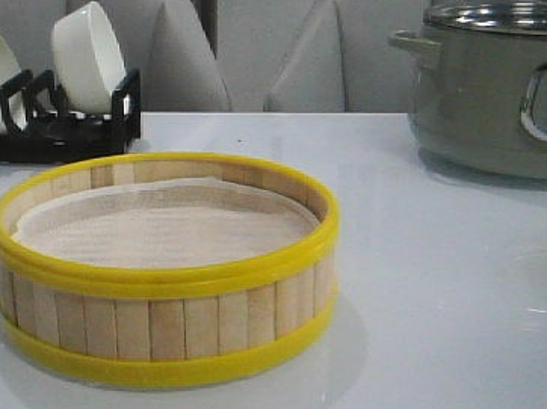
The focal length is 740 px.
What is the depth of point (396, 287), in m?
0.513
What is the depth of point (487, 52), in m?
0.658
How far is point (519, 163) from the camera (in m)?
0.667
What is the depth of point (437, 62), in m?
0.703
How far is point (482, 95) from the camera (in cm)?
66.9
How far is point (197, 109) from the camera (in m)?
0.991
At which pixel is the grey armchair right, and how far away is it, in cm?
(345, 50), 108.0 cm
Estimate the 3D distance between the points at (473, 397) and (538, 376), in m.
0.046
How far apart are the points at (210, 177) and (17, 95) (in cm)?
35.7
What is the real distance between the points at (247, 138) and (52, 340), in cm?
52.3
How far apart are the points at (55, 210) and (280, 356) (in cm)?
21.0
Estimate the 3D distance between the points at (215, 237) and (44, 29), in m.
0.706
